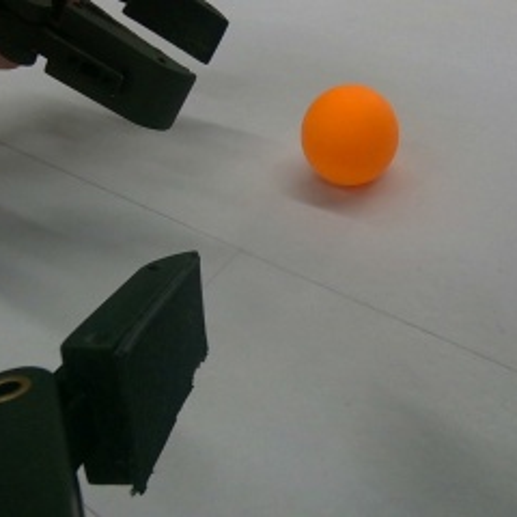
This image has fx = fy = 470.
will need to grip the orange ball, how wide is it
No need to be exact. about 37 millimeters
